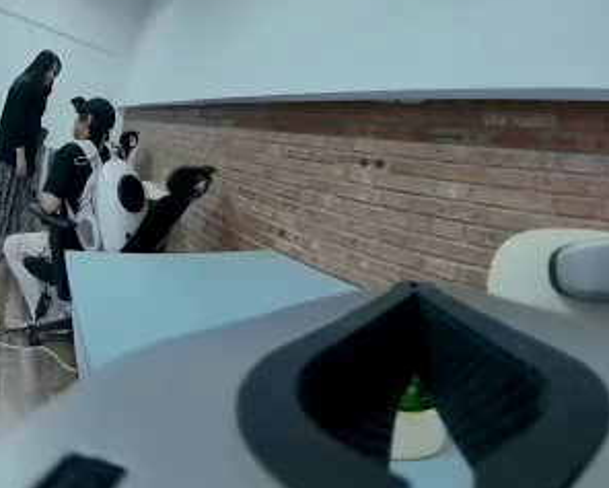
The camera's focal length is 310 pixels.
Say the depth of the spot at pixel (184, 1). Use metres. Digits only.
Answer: 2.464
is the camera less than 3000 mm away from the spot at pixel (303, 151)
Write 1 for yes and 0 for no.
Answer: 1
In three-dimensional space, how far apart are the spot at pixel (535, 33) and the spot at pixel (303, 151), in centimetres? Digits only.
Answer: 102.0
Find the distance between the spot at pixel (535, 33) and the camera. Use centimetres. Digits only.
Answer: 47.6
